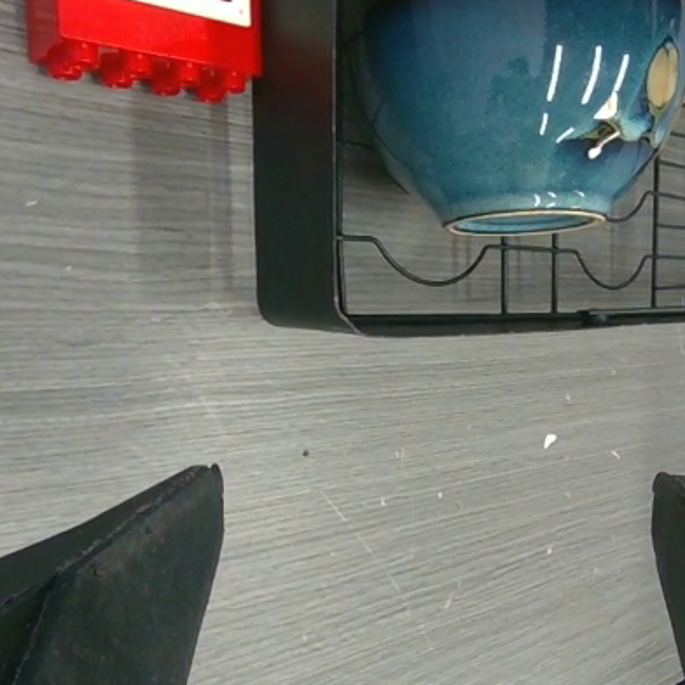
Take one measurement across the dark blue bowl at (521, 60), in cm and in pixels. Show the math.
Real span ~ 10.5 cm
Opposite edges: (362, 99), (680, 99)
Span in the image = 680 - 362 = 318 px
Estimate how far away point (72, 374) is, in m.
0.248
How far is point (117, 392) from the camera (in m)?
0.258
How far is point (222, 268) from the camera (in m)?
0.281
